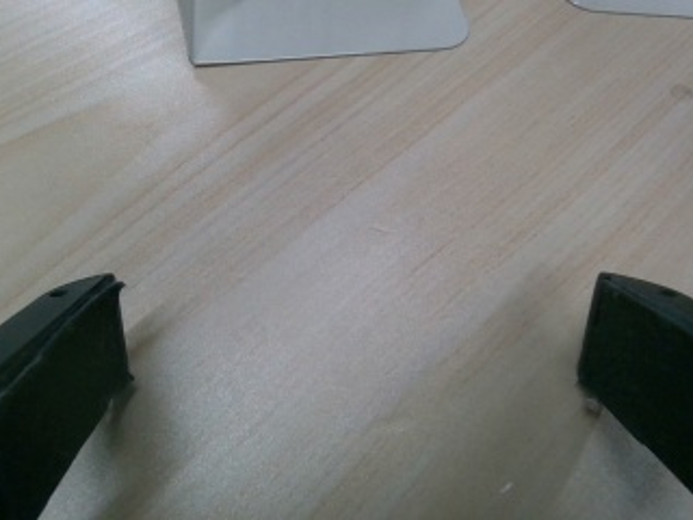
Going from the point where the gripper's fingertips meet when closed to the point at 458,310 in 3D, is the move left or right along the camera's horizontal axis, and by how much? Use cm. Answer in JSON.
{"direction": "right", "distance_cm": 2.5}

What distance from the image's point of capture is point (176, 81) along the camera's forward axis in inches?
5.16

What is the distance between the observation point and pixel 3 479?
0.06m

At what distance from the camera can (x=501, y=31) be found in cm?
15.0

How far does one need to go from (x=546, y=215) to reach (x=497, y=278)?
0.02m

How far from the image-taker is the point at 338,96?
13.3 cm

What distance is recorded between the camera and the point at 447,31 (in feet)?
0.48

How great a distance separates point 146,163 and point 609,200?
118 millimetres

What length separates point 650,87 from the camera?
0.14 metres

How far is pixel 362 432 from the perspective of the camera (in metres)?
0.09

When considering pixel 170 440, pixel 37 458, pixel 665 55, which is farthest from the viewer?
pixel 665 55

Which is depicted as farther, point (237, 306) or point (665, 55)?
point (665, 55)

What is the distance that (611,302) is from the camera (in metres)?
0.08

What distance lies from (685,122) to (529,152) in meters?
0.05

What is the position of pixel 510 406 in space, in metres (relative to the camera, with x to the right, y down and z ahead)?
(0.033, 0.030, 0.098)

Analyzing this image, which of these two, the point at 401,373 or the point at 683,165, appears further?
the point at 683,165

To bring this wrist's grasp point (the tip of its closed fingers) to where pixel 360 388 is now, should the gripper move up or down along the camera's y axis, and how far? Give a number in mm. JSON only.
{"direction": "down", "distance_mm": 19}

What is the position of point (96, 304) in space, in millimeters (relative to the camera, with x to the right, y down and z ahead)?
(-41, 7, 74)

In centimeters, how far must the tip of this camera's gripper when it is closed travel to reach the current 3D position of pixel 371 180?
2.9

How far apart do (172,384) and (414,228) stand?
6.6 centimetres

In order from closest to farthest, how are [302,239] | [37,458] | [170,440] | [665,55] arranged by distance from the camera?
[37,458]
[170,440]
[302,239]
[665,55]

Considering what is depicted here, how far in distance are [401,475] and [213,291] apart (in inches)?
2.15

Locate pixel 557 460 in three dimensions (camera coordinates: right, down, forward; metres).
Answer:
(0.041, 0.039, 0.094)

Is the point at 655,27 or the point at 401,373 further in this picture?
the point at 655,27

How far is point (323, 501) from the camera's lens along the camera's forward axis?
87 mm

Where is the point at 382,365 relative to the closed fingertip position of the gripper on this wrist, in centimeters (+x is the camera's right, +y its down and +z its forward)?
(0.8, 1.5, -1.4)

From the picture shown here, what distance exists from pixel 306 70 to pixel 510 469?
0.11 m
